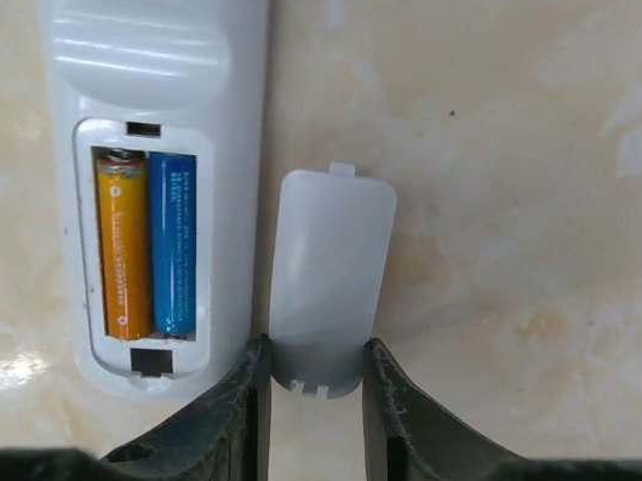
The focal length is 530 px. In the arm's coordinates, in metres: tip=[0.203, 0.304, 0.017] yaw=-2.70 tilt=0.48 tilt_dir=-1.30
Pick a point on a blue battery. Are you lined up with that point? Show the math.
Blue battery: at (172, 166)
Spot straight below the gripper: (320, 350)
Error right in the image ≈ -0.032 m
Error up in the image ≈ 0.056 m
Image right, in the arm's axes = (cos(yaw), sin(yaw)) = (cos(-2.70), sin(-2.70)) = (-0.904, -0.427)
Image up, in the arm's axes = (-sin(yaw), cos(yaw)) = (0.427, -0.904)
Move = error right * image right + error up * image up = -0.032 * (-0.904, -0.427) + 0.056 * (0.427, -0.904) = (0.053, -0.037) m
Target = tip + move = (0.203, 0.304) + (0.053, -0.037) = (0.256, 0.267) m
Length of the move = sqrt(0.053^2 + (-0.037)^2) = 0.065 m
Lined up (within 0.02 m)? 0.065 >= 0.02, so no
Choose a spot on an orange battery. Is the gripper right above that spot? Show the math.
Orange battery: at (121, 171)
Spot straight below the gripper: (320, 350)
Error right in the image ≈ -0.042 m
Error up in the image ≈ 0.055 m
Image right, in the arm's axes = (cos(yaw), sin(yaw)) = (cos(-2.70), sin(-2.70)) = (-0.904, -0.427)
Image up, in the arm's axes = (-sin(yaw), cos(yaw)) = (0.427, -0.904)
Move = error right * image right + error up * image up = -0.042 * (-0.904, -0.427) + 0.055 * (0.427, -0.904) = (0.061, -0.032) m
Target = tip + move = (0.203, 0.304) + (0.061, -0.032) = (0.264, 0.272) m
Length of the move = sqrt(0.061^2 + (-0.032)^2) = 0.069 m
Lined up (within 0.02 m)? 0.069 >= 0.02, so no
